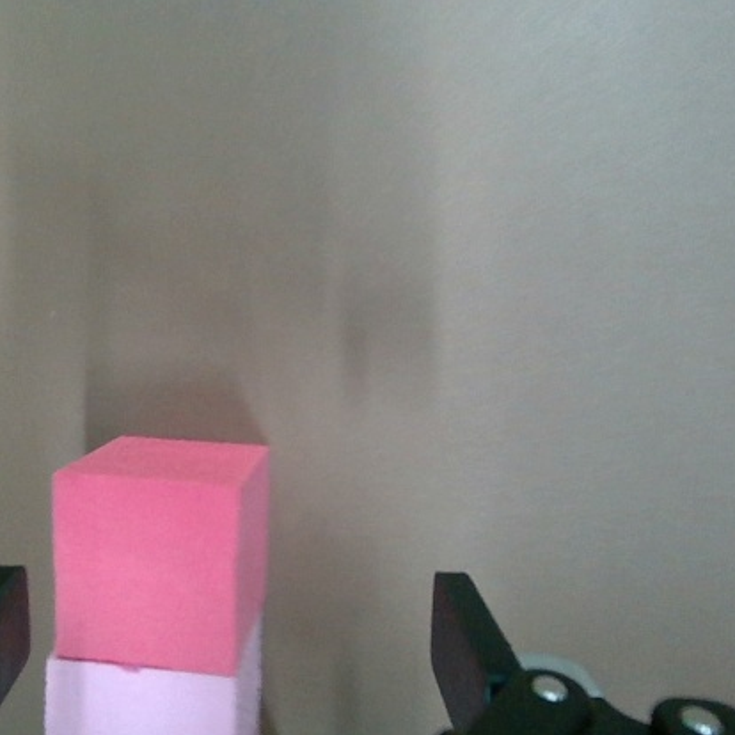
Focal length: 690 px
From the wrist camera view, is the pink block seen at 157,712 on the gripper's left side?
Yes

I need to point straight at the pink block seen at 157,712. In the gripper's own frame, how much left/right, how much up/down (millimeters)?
Left by 27 millimeters, down by 56 millimeters

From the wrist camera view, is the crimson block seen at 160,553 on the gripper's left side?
Yes

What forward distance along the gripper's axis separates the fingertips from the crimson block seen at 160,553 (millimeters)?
42 millimeters

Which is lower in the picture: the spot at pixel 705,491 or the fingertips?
The fingertips

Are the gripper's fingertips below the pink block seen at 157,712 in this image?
No

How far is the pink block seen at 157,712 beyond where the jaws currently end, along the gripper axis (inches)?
1.7 inches

